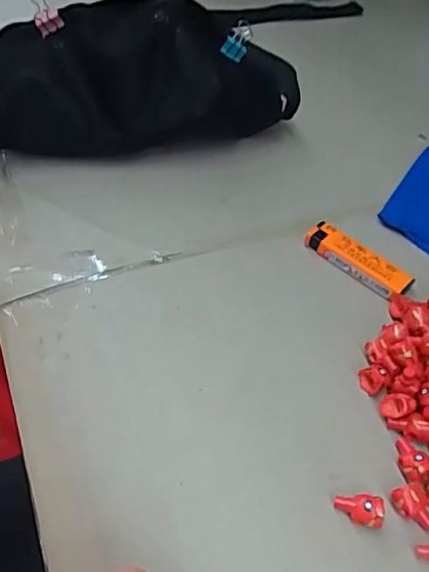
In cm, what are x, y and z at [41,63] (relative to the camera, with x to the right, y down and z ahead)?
(-13.9, -17.4, 45.4)

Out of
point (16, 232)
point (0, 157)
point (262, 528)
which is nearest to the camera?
point (262, 528)

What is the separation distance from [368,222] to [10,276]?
0.28 metres

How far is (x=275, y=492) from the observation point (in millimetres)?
306

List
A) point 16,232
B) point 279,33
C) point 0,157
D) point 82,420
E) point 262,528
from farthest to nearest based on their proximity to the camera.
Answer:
point 279,33
point 0,157
point 16,232
point 82,420
point 262,528

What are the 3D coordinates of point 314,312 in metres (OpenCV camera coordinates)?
(0.068, 0.021, 0.392)

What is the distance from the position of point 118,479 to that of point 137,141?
29.9 centimetres

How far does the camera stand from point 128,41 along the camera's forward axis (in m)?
0.45

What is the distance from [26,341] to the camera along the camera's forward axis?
36.8 cm

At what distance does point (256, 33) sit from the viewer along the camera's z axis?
25.35 inches

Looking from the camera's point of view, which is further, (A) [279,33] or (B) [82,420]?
(A) [279,33]

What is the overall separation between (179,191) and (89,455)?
9.69 inches

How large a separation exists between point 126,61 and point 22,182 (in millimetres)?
130

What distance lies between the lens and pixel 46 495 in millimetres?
304

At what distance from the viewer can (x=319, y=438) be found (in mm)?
332

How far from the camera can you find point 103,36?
17.54 inches

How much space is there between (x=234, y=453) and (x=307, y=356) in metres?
0.09

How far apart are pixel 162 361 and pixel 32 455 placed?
3.99 inches

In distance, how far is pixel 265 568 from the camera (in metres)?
0.28

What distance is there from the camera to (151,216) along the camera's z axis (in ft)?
1.44

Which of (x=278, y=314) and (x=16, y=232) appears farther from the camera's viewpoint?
(x=16, y=232)

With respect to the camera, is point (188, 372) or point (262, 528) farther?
point (188, 372)

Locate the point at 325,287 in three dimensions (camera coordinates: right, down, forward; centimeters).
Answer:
(7.7, 0.4, 40.7)
